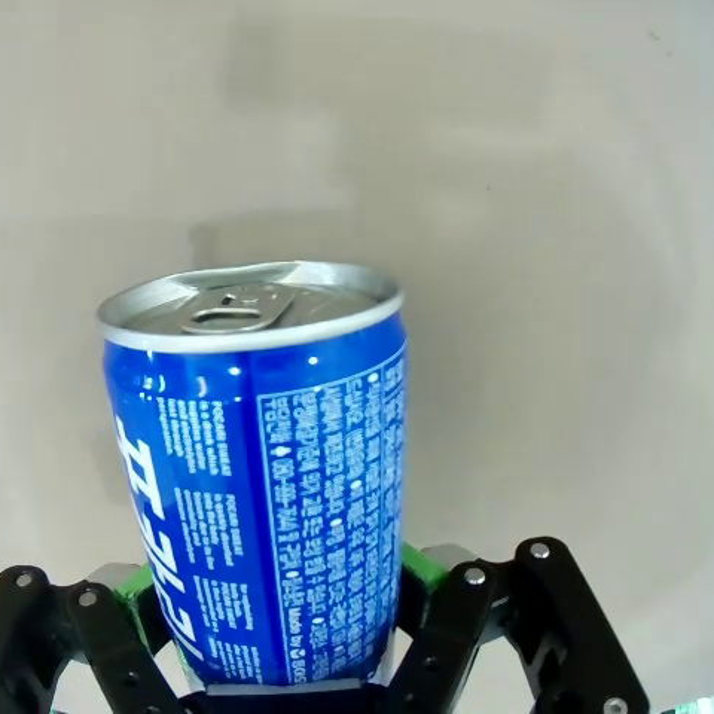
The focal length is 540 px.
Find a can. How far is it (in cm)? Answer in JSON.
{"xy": [256, 375], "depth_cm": 7.2}
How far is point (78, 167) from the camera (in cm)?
12.7
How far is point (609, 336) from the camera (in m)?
0.137
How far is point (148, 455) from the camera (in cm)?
8.1
